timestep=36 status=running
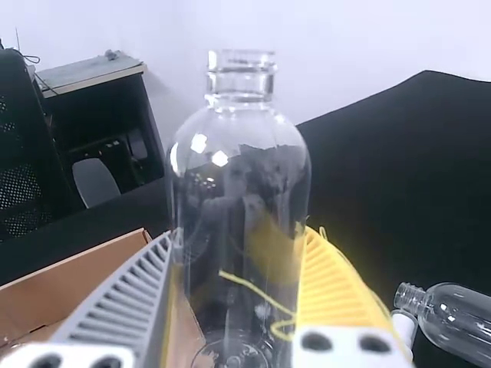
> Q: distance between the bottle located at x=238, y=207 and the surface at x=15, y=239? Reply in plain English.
Somewhere around 18.1 in.
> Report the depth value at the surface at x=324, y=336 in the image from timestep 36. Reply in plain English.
Its depth is about 3.0 in.
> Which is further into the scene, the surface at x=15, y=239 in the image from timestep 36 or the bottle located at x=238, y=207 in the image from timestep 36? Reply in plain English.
Farther: the surface at x=15, y=239 in the image from timestep 36
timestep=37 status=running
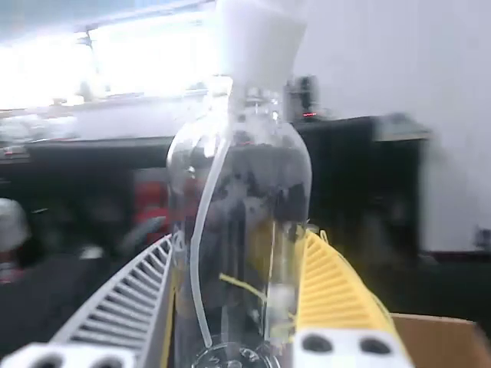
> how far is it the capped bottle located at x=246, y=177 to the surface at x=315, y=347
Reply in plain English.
Approximately 1.7 in.
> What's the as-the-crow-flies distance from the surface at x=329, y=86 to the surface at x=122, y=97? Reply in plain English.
Close to 48.7 in.
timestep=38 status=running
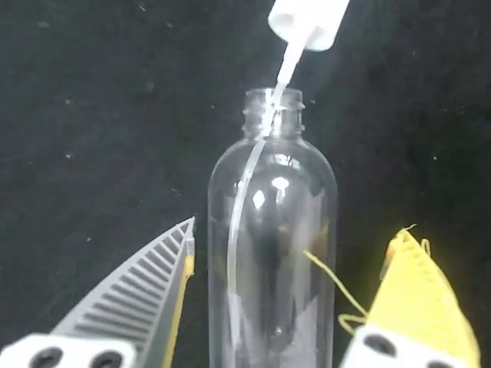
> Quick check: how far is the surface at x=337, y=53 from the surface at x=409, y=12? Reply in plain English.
About 1.2 in.
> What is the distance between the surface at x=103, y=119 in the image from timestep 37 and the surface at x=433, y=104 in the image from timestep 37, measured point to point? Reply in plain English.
About 71.7 in apart.
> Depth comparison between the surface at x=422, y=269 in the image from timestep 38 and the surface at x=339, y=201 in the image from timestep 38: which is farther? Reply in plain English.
The surface at x=339, y=201 in the image from timestep 38.
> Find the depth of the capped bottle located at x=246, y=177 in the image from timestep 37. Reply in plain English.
The camera is 3.6 in from the capped bottle located at x=246, y=177 in the image from timestep 37.
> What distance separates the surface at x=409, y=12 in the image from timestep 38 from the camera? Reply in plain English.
Its depth is about 5.1 in.
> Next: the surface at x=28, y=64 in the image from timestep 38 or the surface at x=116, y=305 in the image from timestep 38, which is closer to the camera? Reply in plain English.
The surface at x=116, y=305 in the image from timestep 38 is nearer the lens.
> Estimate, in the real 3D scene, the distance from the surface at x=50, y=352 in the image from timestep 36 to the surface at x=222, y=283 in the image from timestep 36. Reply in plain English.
About 1.7 in apart.
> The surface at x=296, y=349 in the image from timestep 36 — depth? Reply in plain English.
It's roughly 2.9 in from the lens.
